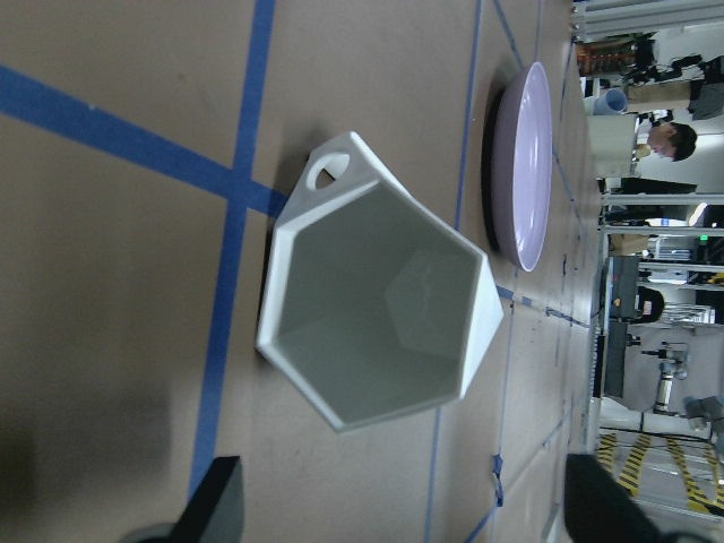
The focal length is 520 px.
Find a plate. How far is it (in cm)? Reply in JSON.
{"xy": [532, 197], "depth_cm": 58.9}
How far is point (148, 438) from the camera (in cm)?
14.6
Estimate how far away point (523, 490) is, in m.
0.751
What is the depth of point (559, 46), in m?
0.772
